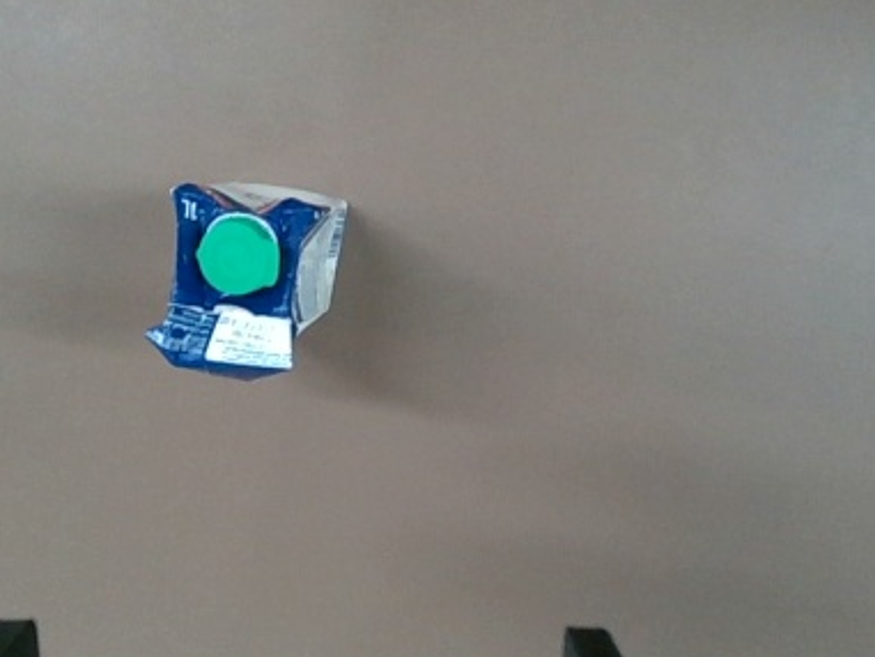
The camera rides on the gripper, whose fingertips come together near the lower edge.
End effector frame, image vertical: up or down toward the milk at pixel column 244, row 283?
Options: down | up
up
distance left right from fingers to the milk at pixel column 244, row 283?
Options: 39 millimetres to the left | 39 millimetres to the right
39 millimetres to the left
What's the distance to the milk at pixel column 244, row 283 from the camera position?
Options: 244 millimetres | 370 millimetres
370 millimetres
